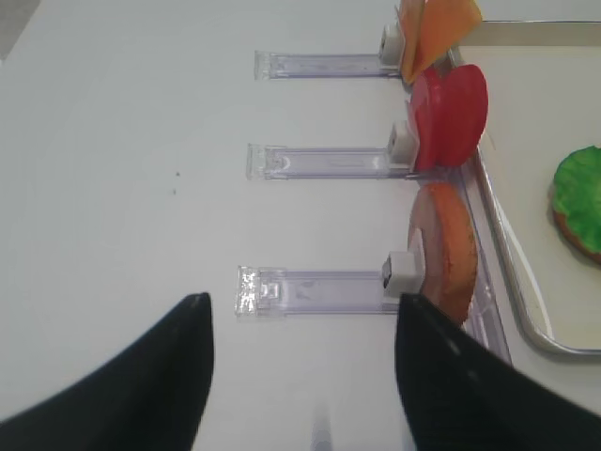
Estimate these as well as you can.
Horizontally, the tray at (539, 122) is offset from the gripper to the right.
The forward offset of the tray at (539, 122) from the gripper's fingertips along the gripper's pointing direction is 33.4 cm.
